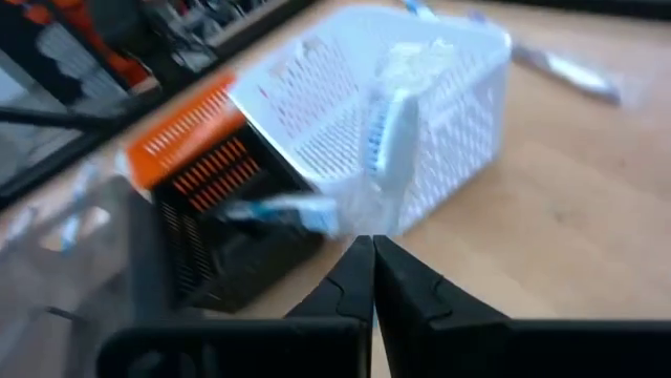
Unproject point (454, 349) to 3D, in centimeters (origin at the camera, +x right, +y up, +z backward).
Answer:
(1.7, -2.2, -4.8)

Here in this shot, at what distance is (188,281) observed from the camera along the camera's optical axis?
0.772 feet

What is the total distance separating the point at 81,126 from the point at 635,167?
702mm

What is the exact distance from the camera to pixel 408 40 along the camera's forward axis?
270mm

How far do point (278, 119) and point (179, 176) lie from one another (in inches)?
4.28

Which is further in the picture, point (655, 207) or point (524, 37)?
point (524, 37)

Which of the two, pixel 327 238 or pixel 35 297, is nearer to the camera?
pixel 327 238

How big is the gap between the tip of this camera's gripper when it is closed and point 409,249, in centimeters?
12.7

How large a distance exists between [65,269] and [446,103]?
13.85 inches

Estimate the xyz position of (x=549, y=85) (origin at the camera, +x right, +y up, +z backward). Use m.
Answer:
(0.174, 0.086, -0.274)

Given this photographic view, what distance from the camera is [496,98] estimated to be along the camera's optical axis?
210mm

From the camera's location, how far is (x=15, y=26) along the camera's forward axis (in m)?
3.227

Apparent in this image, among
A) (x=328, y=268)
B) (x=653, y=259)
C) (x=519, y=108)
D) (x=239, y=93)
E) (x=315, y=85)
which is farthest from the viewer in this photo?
(x=315, y=85)

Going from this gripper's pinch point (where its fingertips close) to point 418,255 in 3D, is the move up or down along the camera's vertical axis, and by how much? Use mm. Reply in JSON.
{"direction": "down", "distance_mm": 24}

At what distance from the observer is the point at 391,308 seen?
0.259 feet

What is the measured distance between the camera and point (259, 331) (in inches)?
1.35

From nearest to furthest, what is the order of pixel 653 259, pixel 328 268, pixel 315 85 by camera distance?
pixel 653 259 → pixel 328 268 → pixel 315 85

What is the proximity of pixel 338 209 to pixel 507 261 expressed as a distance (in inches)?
4.21

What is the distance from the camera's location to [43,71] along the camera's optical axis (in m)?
3.538

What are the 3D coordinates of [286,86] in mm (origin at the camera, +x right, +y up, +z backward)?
(-50, 102, -332)

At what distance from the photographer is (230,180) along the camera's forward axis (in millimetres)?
337

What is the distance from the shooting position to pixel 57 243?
0.294 metres

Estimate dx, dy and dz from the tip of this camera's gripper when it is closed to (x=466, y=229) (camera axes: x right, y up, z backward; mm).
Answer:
(74, -7, -113)

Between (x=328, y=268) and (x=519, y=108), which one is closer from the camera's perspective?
(x=328, y=268)

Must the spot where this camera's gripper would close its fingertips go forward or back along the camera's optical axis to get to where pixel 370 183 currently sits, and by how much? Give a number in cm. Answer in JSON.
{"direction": "forward", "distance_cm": 7.7}

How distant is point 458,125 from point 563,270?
0.100m

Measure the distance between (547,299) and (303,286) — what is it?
0.150 meters
